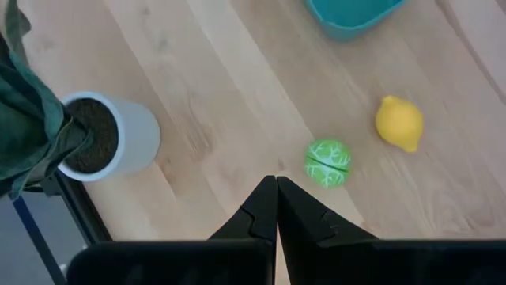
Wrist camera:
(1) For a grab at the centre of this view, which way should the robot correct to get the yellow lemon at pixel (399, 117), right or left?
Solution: right
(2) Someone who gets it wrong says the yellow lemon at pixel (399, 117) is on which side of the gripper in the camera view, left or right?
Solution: left
